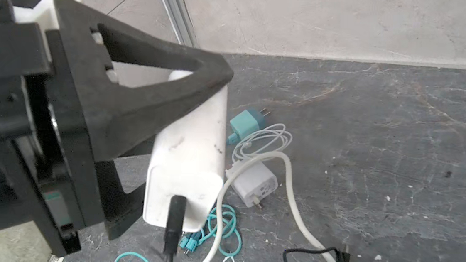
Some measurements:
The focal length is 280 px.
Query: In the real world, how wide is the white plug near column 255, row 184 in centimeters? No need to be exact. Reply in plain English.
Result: For the white plug near column 255, row 184, the width is 5 centimetres.
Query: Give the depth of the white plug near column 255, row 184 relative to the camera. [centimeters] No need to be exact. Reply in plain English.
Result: The range from the camera to the white plug near column 255, row 184 is 36 centimetres.
